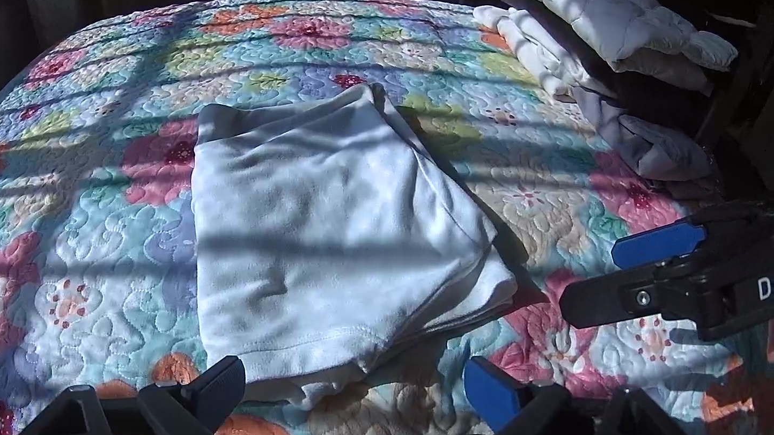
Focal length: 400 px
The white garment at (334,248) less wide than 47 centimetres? yes
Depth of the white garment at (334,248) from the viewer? around 32.7 centimetres
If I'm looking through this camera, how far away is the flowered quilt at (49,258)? around 33.6 centimetres
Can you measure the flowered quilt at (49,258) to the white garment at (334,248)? around 30.5 centimetres
